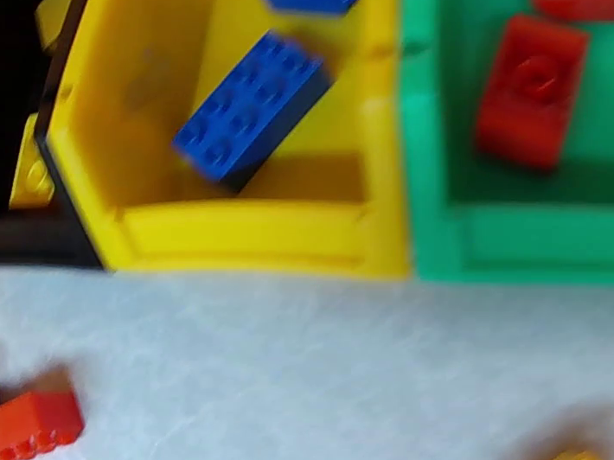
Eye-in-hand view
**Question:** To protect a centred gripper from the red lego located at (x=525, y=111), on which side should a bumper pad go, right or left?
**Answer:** Right

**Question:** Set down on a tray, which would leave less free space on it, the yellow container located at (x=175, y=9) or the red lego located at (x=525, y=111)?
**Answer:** The yellow container

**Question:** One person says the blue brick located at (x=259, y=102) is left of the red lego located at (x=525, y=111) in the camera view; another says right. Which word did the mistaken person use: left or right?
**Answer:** Right

